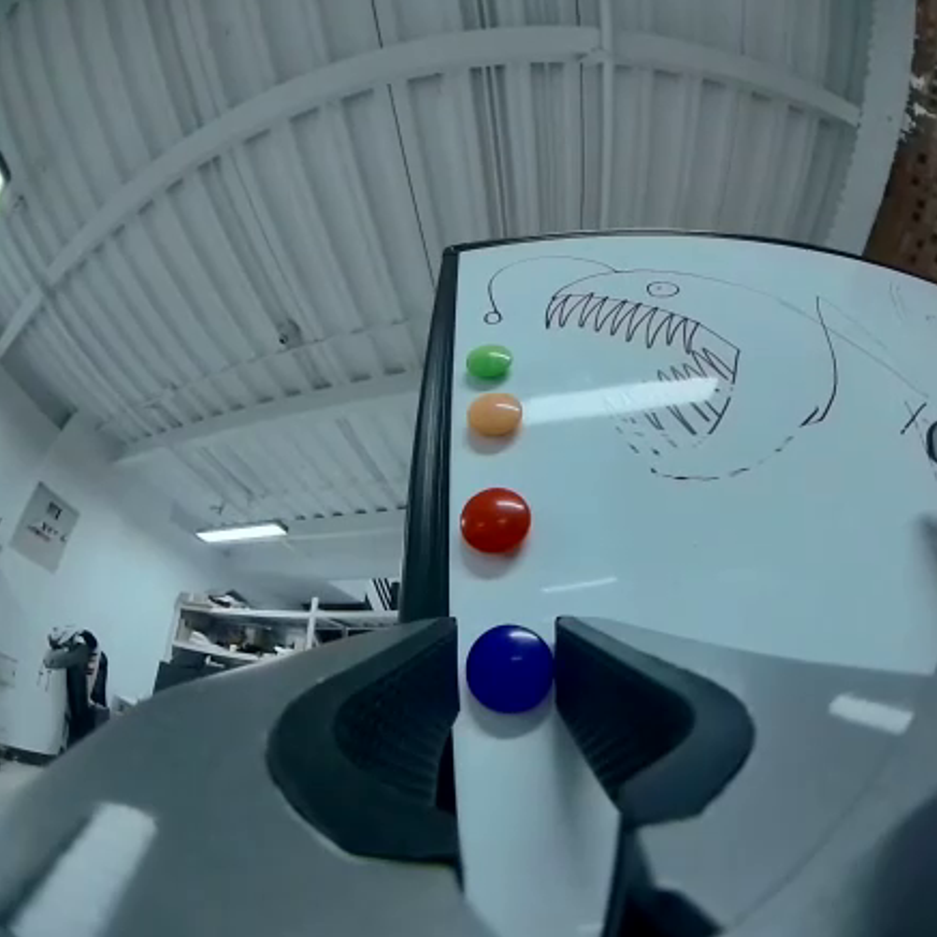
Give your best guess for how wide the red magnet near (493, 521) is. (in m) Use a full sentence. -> The breadth of the red magnet near (493, 521) is about 0.028 m.
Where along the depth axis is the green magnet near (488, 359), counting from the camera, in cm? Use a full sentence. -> Relative to the camera, the green magnet near (488, 359) sits at a depth of 19.8 cm.
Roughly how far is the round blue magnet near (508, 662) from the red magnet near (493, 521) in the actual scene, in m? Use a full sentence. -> The Euclidean distance from the round blue magnet near (508, 662) to the red magnet near (493, 521) measures 0.053 m.
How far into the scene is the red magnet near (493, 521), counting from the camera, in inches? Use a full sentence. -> The distance from the camera to the red magnet near (493, 521) is 5.0 in.
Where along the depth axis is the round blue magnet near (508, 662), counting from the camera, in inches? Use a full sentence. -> The distance from the camera to the round blue magnet near (508, 662) is 3.9 in.
